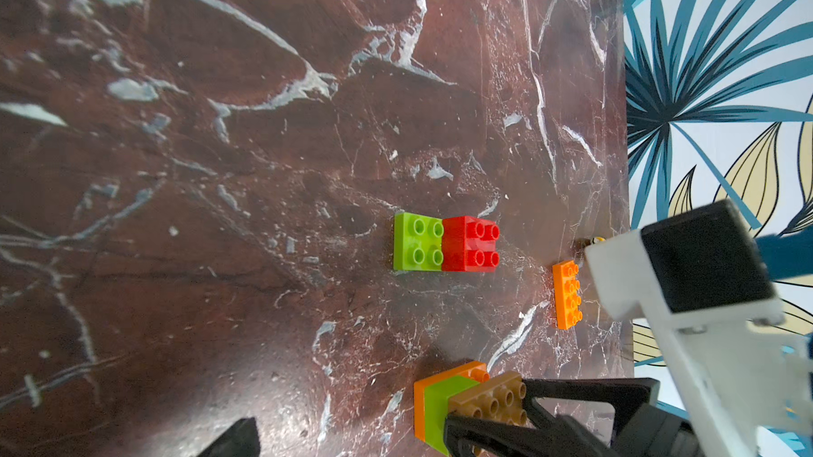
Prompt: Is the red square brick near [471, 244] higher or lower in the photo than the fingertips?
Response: higher

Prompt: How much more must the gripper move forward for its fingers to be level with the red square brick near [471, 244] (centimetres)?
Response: 10.7 centimetres

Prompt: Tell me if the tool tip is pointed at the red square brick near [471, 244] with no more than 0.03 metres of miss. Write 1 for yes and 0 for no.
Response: 0

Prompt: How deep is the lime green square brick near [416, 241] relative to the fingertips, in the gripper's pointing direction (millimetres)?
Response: 104 millimetres

